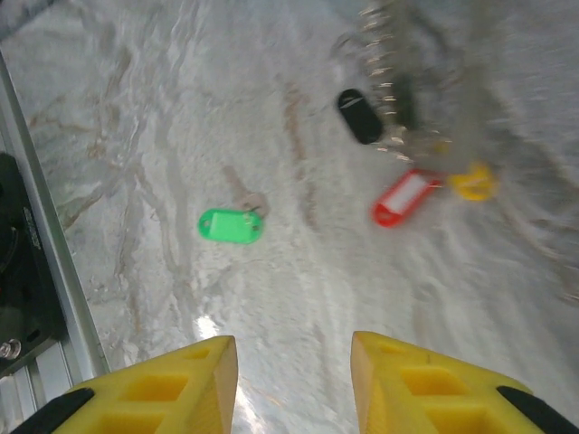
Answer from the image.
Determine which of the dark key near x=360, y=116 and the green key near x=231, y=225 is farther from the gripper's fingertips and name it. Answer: The dark key.
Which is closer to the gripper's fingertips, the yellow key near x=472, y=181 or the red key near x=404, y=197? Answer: The red key.
